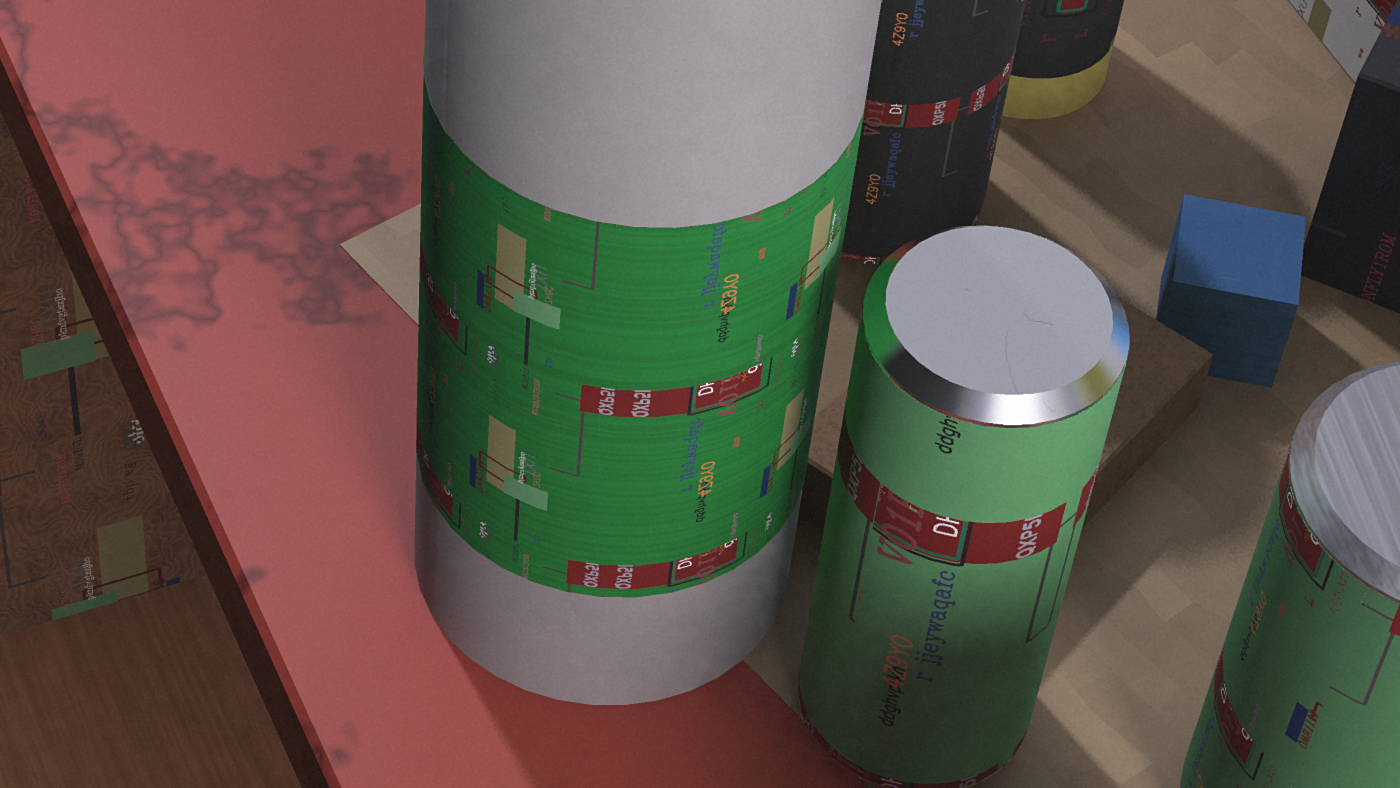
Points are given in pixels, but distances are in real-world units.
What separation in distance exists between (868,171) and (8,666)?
1.07m

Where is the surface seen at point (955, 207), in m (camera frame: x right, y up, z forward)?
(0.064, 0.047, 0.814)

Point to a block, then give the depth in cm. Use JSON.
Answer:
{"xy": [1233, 285], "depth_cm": 79.0}

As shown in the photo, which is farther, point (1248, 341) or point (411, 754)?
point (1248, 341)

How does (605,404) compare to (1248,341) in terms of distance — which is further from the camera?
(1248,341)

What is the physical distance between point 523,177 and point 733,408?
7.7 cm

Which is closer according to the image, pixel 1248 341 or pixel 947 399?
pixel 947 399

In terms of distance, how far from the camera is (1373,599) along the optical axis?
621 millimetres

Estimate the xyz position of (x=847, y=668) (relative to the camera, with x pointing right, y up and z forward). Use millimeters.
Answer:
(32, -59, 696)

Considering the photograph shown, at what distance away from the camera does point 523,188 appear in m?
0.62

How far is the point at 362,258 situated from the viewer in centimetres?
81.5

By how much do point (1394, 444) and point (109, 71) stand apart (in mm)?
374

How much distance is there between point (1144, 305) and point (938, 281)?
0.646ft

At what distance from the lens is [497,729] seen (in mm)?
725

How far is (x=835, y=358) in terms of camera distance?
80.6 centimetres

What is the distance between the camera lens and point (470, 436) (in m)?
0.68

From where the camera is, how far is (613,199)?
0.61m

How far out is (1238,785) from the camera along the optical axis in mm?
685
